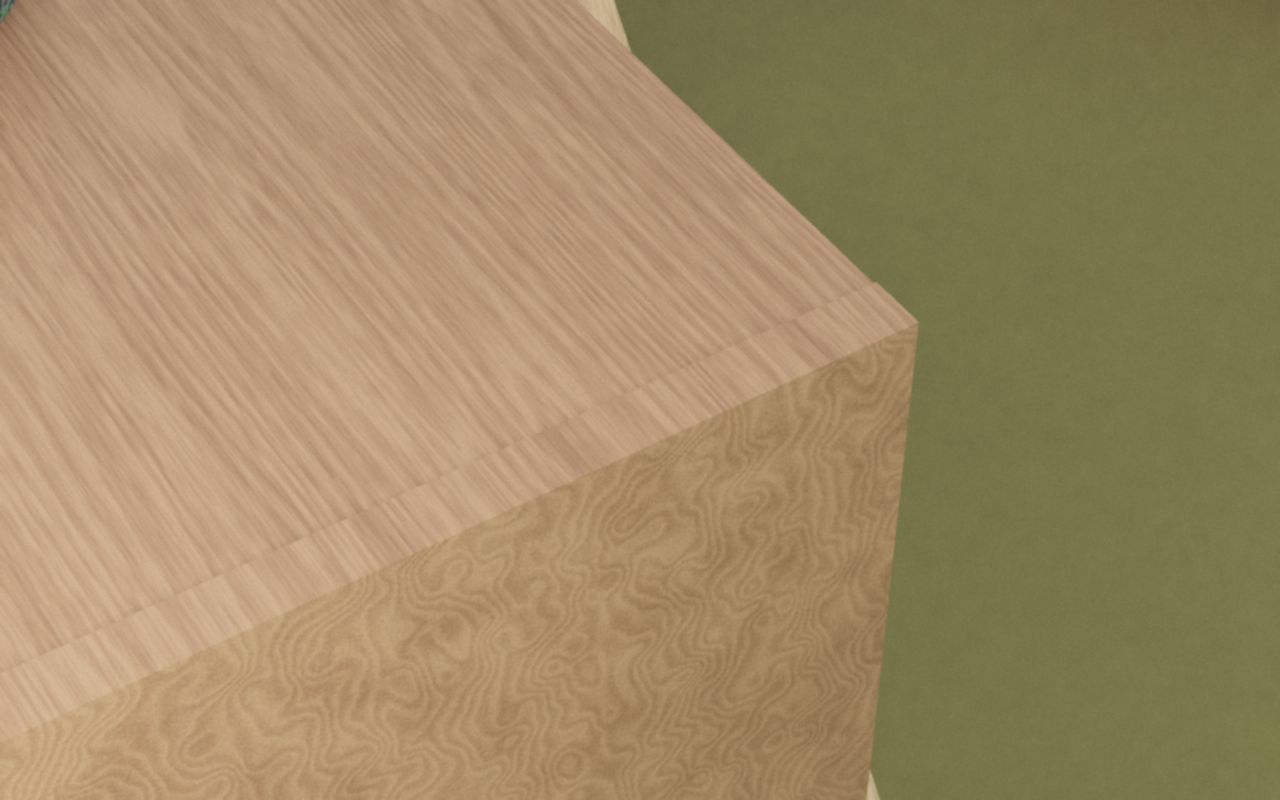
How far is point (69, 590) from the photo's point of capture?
58.9 centimetres

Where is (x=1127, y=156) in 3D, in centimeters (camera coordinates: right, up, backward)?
(52.6, 26.3, -286.5)

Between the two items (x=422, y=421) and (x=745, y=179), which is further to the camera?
(x=745, y=179)

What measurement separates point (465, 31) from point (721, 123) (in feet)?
7.15

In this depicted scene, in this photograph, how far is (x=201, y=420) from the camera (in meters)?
0.63

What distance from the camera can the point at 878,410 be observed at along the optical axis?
666 millimetres

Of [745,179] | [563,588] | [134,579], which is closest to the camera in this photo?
[134,579]

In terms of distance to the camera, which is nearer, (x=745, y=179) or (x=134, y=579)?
(x=134, y=579)

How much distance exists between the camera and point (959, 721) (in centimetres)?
231.4

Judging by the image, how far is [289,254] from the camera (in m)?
0.67

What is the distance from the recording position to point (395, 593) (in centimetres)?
60.2

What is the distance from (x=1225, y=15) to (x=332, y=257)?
2.53 metres

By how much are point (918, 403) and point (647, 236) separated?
1.94 m

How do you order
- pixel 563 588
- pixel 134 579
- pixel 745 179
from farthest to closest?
pixel 745 179
pixel 563 588
pixel 134 579

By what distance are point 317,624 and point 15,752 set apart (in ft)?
0.24

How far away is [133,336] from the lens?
647 millimetres

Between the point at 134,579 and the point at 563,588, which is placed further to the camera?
the point at 563,588

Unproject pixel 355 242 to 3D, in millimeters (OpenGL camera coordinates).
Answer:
(-72, 40, -672)

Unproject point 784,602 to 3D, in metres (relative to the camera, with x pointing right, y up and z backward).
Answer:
(0.038, -0.053, -0.696)

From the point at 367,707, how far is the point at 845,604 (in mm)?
151

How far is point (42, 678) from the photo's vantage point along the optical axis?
1.871ft

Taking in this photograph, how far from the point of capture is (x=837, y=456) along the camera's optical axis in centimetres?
66.8

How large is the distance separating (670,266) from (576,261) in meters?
0.02
